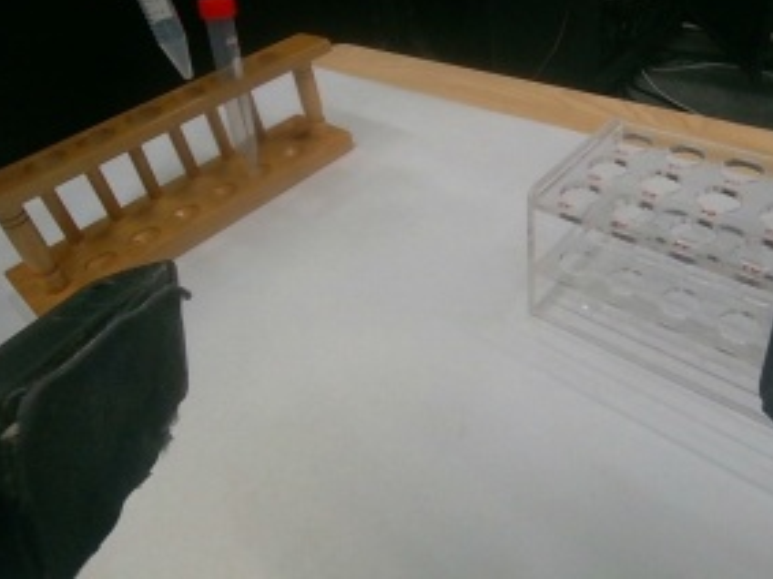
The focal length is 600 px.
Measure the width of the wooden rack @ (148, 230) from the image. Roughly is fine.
Approximately 0.09 m.
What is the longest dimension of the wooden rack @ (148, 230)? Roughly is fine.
Approximately 0.22 m.
